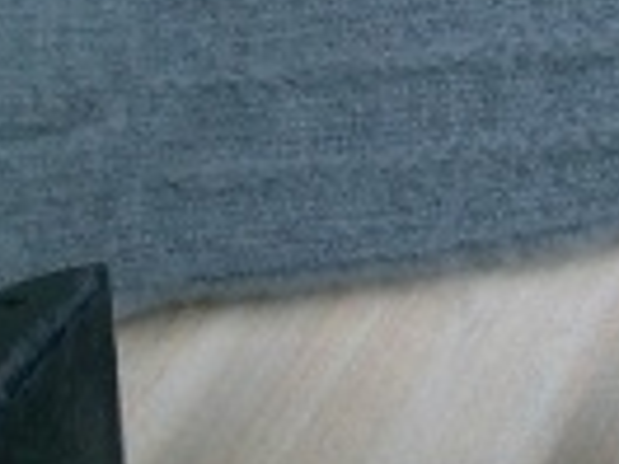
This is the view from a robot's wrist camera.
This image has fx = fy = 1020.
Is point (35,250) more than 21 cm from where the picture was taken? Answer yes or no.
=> No
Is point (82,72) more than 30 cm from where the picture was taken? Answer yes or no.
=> No
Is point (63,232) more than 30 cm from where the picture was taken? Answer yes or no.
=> No
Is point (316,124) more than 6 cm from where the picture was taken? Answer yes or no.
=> Yes
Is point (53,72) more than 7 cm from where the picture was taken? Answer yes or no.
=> Yes
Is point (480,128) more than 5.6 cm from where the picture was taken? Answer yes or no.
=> Yes
